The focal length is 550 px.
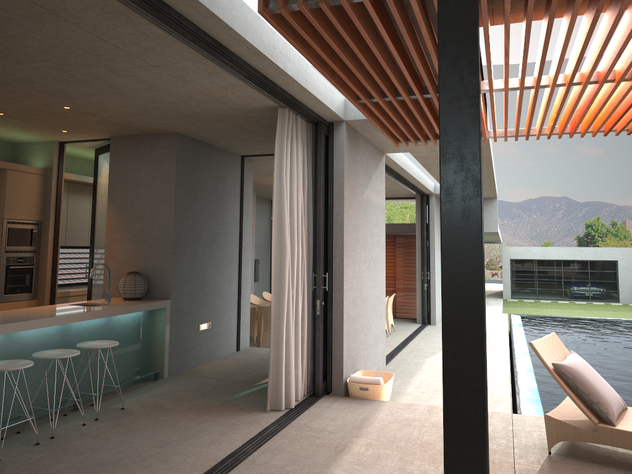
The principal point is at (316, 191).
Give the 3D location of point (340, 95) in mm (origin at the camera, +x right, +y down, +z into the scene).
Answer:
(264, -1040, 5915)

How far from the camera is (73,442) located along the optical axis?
14.0 feet

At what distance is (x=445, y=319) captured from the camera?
164cm

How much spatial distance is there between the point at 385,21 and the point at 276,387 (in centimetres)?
359

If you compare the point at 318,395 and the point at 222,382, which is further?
the point at 222,382

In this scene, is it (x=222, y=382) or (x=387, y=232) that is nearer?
(x=222, y=382)

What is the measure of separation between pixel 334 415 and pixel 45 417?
2.61 meters

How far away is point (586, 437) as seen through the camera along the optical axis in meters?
4.02

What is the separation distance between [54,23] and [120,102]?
1.91 meters

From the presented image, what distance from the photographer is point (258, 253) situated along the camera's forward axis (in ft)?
49.8

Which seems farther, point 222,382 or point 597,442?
point 222,382

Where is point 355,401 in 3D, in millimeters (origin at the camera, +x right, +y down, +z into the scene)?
(407, 2149, 5574)

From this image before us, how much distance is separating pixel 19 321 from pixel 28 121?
2694 mm

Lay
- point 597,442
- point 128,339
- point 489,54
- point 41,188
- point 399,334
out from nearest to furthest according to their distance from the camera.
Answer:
1. point 489,54
2. point 597,442
3. point 128,339
4. point 41,188
5. point 399,334

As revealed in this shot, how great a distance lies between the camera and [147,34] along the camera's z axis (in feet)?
12.0

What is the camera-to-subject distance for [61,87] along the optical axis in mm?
4933

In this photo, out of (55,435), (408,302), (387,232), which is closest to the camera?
(55,435)

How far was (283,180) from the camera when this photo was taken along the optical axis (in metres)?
5.40

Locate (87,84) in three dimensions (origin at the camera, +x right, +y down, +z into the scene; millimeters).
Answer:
(-2018, -944, 4814)

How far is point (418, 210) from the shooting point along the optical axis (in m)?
13.9

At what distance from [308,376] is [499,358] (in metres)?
4.90

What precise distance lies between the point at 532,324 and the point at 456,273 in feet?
44.6

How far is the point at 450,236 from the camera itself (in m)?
1.66
